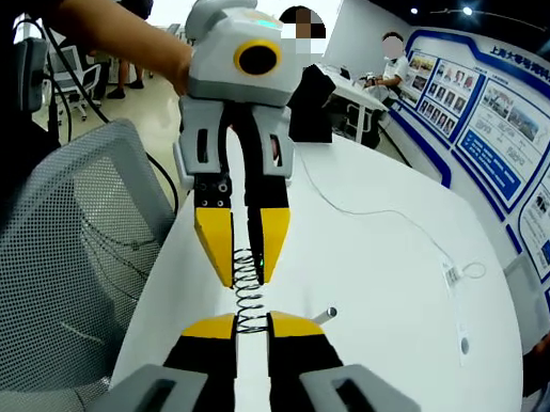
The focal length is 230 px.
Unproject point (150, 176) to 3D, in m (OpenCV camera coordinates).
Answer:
(-0.162, -0.039, 0.261)

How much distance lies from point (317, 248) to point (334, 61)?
177.56 inches

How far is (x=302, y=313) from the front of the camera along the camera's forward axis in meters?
0.266

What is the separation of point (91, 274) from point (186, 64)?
0.257m

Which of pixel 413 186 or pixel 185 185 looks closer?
pixel 185 185

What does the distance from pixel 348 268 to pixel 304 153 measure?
330 mm

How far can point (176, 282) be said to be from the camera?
0.244 m

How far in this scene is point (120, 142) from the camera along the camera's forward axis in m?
0.207

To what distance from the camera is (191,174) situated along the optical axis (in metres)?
0.128

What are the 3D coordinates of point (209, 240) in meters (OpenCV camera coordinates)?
(-0.038, 0.020, 0.128)

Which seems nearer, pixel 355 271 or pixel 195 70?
pixel 195 70

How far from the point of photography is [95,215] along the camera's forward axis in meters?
0.198

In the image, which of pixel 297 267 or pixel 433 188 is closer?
pixel 297 267

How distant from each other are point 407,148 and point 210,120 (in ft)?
12.393

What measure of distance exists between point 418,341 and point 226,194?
381 millimetres

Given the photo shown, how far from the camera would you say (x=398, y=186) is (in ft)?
2.050

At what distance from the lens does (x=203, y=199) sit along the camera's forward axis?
0.128m

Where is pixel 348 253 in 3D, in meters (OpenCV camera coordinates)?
(0.127, 0.080, 0.365)

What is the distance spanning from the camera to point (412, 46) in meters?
2.889

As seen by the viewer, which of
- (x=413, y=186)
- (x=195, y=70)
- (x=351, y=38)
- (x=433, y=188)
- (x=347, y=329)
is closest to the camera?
(x=195, y=70)

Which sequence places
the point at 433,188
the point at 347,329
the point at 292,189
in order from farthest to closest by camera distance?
the point at 433,188 > the point at 292,189 > the point at 347,329

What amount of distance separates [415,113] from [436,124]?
591 mm

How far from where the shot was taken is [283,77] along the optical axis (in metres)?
0.133
